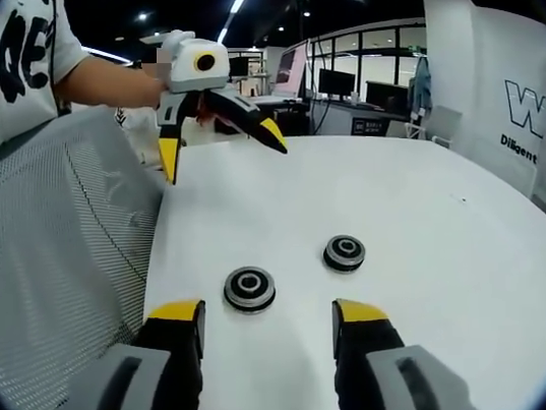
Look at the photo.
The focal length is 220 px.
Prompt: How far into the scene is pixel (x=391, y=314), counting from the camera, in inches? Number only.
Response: 6.1

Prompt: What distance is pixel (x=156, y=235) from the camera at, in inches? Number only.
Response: 9.6

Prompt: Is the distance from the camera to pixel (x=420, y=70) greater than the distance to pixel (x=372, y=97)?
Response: No.

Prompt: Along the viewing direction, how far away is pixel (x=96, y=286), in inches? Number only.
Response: 6.2

